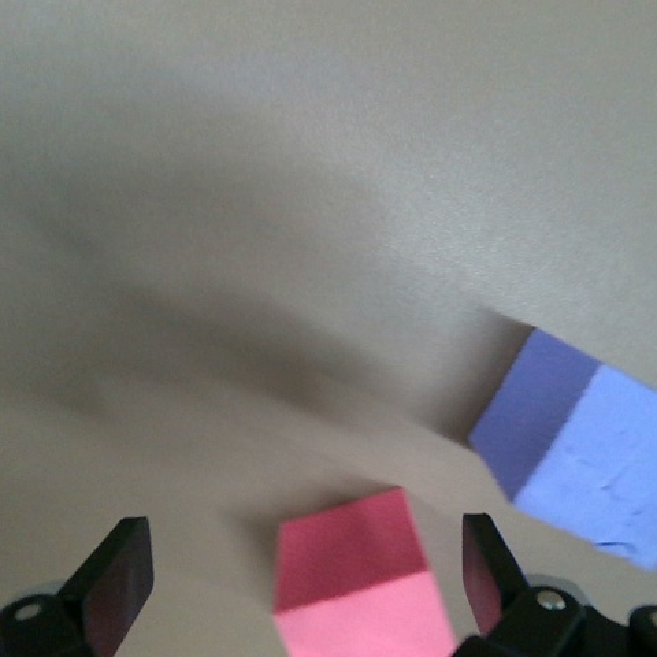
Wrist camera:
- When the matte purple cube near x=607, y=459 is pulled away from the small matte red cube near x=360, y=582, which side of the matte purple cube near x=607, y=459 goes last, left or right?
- Left
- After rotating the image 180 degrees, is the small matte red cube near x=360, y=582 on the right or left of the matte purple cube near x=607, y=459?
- Right
